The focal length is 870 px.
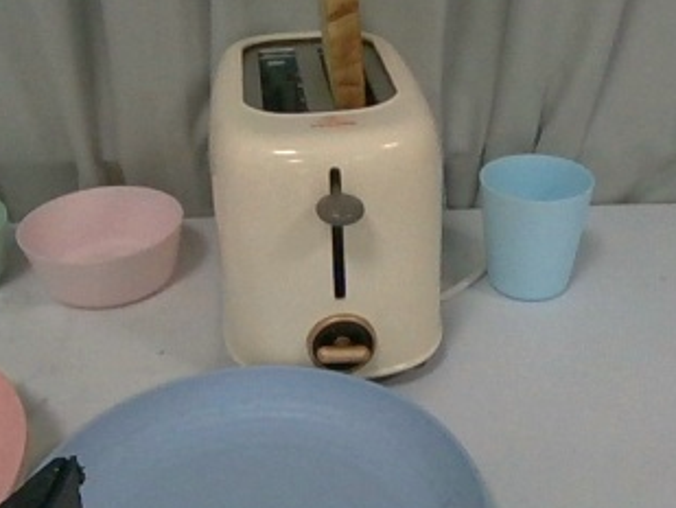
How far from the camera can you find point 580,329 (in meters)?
0.580

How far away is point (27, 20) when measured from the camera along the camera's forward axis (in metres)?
0.632

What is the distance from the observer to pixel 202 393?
0.495 m

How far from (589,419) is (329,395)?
0.495 feet

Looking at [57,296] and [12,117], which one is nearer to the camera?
[57,296]

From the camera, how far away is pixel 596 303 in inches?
23.86

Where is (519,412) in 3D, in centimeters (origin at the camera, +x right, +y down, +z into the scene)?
(10.6, 9.3, 50.8)

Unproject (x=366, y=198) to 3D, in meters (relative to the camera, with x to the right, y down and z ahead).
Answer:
(0.015, -0.030, 0.466)

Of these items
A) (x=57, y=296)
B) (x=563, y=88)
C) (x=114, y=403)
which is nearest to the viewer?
(x=114, y=403)

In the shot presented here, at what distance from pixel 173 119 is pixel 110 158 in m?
0.070

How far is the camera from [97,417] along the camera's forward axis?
471 mm

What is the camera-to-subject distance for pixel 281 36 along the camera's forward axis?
24.67 inches

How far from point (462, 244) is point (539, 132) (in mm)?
109

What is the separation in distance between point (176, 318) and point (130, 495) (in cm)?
17.0

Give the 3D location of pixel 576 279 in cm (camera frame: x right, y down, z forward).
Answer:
(17.3, 1.8, 63.5)

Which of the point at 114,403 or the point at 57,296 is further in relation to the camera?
the point at 57,296

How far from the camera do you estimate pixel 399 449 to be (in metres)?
0.466

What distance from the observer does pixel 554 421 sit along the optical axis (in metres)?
0.500

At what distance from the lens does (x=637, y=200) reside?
2.408 ft

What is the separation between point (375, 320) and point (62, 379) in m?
0.202

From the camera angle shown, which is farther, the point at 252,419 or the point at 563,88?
the point at 563,88

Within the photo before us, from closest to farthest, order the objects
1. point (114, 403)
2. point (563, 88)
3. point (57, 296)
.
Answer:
point (114, 403) < point (57, 296) < point (563, 88)

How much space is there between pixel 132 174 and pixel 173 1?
0.489ft
